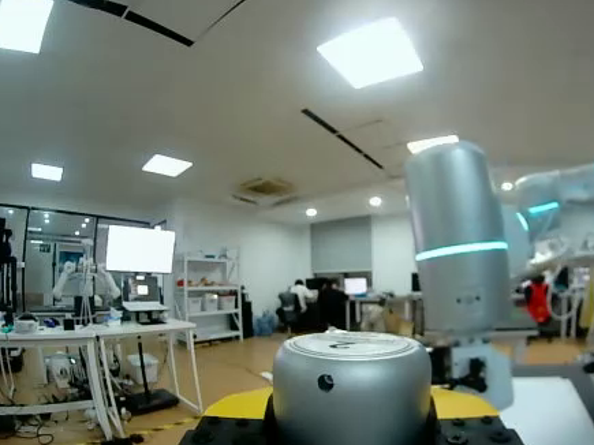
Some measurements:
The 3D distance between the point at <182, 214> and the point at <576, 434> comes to 5.5m.
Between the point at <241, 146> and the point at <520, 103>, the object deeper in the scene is the point at <241, 146>.
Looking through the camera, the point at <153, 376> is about 2.3m away.
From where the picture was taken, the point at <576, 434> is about 0.2m away.
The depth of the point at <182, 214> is 5.0m.
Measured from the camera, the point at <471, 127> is 2.6m away.
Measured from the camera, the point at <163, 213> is 5.2m away.
